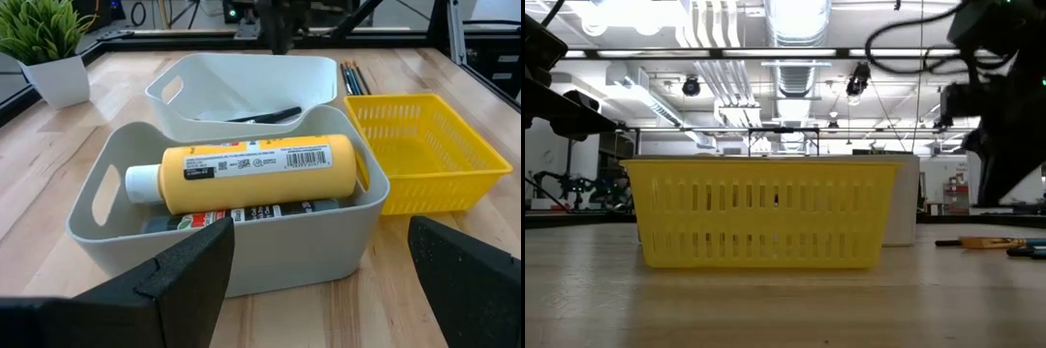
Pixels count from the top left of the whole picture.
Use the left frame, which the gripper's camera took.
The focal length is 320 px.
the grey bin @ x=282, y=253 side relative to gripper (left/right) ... left
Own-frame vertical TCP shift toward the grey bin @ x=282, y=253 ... down
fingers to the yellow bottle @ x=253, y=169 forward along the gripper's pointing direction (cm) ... 11.3
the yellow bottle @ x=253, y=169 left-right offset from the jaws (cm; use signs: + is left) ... 3.9
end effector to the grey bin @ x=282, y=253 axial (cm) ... 7.7
